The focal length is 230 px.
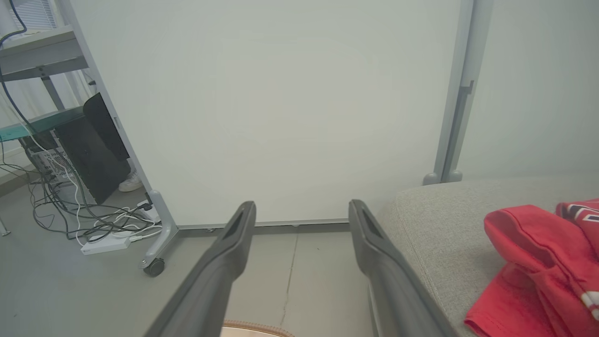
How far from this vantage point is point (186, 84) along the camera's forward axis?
0.632 m

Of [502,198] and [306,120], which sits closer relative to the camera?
[502,198]

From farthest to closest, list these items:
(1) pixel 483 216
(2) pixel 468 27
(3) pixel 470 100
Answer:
1. (3) pixel 470 100
2. (2) pixel 468 27
3. (1) pixel 483 216

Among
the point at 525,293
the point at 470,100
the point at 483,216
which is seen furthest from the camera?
the point at 470,100

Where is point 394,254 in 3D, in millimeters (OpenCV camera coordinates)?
(31, 22, 76)

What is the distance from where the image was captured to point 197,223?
0.896 metres

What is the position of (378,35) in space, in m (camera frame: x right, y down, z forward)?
(0.191, -0.373, 0.552)

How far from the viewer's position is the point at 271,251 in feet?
2.766

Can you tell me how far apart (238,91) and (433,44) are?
518 mm

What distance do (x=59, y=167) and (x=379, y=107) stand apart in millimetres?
1588

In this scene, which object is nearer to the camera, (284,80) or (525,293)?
(525,293)

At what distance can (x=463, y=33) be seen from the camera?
0.541 m

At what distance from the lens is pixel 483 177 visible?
729 millimetres

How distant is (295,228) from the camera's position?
0.945 m

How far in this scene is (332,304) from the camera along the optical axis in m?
0.640

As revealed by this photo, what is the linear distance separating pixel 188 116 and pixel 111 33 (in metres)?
0.275

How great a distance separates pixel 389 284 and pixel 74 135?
5.589ft

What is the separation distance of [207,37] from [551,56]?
0.877 metres

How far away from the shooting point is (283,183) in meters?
0.779

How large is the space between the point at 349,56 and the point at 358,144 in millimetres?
241

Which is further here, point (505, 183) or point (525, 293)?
point (505, 183)

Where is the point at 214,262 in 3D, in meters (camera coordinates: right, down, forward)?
(-0.029, 0.025, 0.075)

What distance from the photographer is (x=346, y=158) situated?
72.2 cm
